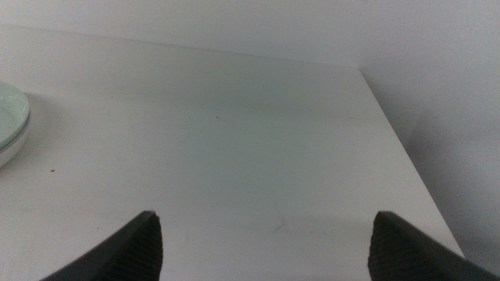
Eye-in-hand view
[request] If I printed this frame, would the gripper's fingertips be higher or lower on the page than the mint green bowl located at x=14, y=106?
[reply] lower
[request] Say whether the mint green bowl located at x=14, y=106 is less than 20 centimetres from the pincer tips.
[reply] no
